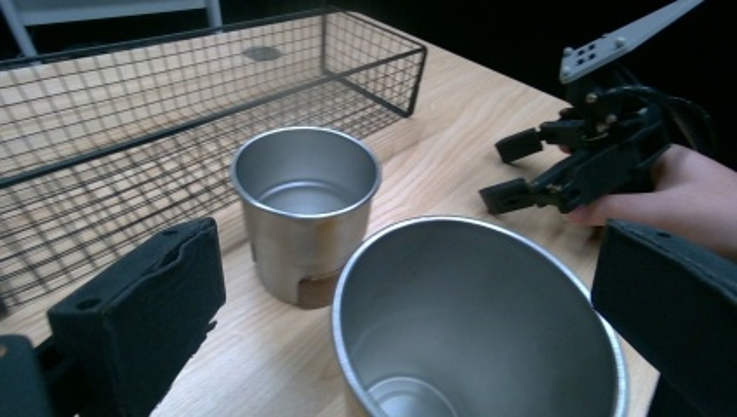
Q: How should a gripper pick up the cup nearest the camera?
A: Close the fingers gently on opposite sides of it and keep it upright while lifting.
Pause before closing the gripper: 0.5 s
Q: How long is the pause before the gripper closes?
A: 0.5 s
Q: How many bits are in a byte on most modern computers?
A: Eight bits
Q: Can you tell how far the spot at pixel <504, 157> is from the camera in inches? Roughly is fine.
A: 15
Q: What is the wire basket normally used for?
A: Storing or carrying items
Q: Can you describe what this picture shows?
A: Two metal cups stand on a light wooden surface beside a black wire basket, with dark gripper fingers in the foreground and a hand holding another gripper on the right.
